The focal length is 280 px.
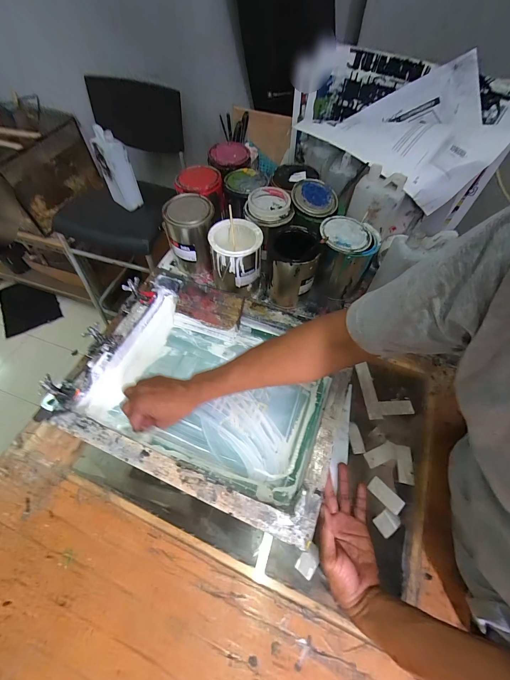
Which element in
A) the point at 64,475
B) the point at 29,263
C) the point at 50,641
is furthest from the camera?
the point at 29,263

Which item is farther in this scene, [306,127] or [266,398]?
[306,127]

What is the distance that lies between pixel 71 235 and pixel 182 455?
91.6cm

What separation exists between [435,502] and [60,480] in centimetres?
61.9

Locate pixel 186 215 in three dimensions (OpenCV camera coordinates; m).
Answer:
(-0.159, -0.288, 0.655)

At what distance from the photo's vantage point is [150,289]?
2.043 ft

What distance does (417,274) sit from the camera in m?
0.284

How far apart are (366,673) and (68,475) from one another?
1.666 feet

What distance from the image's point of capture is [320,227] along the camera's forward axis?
58.6 cm

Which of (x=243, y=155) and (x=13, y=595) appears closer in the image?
(x=13, y=595)

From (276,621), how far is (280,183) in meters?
0.828

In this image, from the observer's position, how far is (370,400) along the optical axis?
0.552 m

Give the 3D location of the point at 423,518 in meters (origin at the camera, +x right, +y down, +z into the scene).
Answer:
(0.271, 0.286, 0.456)

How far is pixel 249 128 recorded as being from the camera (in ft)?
2.758

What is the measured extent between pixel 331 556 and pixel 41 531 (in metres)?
0.432

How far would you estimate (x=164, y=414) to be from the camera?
0.441 metres

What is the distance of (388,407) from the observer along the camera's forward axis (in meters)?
0.548

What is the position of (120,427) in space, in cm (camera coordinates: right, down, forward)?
(-24.0, 15.6, 50.5)

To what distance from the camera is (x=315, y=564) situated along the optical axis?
1.382 feet

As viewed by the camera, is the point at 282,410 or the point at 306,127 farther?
the point at 306,127

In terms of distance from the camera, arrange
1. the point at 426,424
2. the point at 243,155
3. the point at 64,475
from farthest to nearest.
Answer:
the point at 243,155, the point at 426,424, the point at 64,475

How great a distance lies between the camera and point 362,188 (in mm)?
590

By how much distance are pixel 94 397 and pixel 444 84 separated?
952 millimetres
